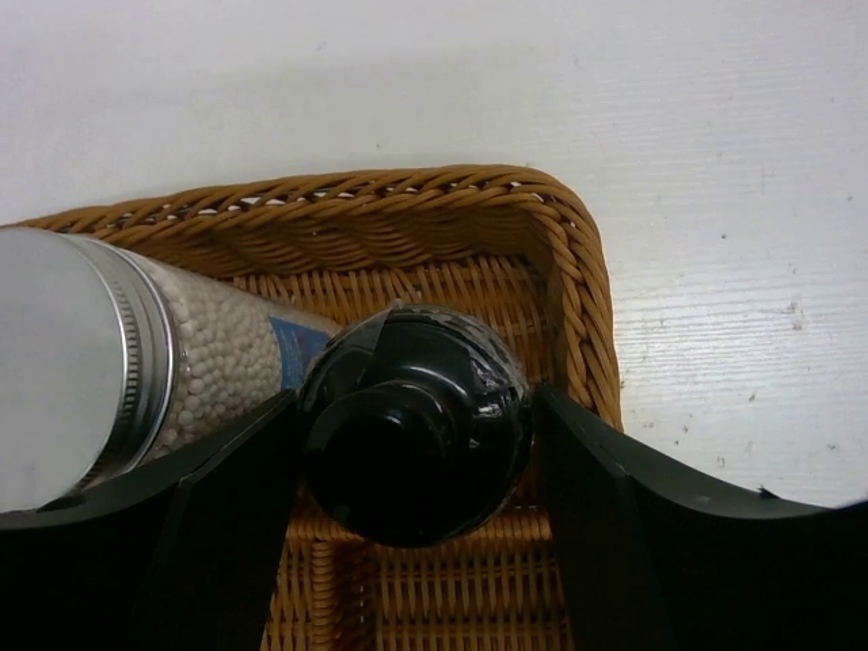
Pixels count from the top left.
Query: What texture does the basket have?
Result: A woven wicker texture.
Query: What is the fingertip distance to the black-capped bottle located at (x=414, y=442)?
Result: 4.5 cm.
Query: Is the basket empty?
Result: No, it has items in it.
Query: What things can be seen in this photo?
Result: A wicker basket holding a dark bottle and a clear jar of small white beads, on a white surface, with black gripper fingers at the edge.
